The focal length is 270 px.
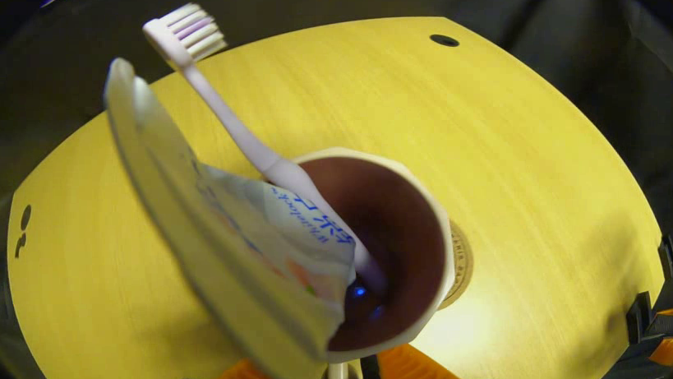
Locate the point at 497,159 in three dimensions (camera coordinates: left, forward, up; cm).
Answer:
(-17.3, 24.6, 4.1)

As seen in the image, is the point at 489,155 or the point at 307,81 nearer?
the point at 489,155

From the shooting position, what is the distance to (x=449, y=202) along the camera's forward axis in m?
0.220

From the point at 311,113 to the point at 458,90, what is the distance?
0.651 ft

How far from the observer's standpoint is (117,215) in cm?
21.4

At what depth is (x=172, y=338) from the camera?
0.157 m

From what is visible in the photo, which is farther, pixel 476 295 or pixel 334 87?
pixel 334 87

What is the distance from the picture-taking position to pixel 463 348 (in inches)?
6.09

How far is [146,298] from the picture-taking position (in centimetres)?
17.4

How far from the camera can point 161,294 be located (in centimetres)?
17.7

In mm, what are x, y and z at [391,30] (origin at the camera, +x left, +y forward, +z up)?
(-96, 390, 332)

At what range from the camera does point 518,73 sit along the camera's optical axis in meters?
0.341

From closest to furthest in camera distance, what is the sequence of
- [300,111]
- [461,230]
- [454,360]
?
1. [454,360]
2. [461,230]
3. [300,111]

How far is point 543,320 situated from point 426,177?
0.198m

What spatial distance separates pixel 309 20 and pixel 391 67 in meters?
0.174

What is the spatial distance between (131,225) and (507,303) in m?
0.368

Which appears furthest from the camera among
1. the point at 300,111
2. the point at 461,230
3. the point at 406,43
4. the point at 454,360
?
the point at 406,43

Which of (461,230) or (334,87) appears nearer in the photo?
(461,230)

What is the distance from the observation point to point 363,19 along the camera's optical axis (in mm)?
396

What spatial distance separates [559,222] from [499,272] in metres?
0.110

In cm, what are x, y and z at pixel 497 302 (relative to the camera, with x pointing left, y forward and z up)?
(-13.6, 17.2, -10.5)

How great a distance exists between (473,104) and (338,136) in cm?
18.6

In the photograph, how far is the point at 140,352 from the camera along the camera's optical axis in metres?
0.145
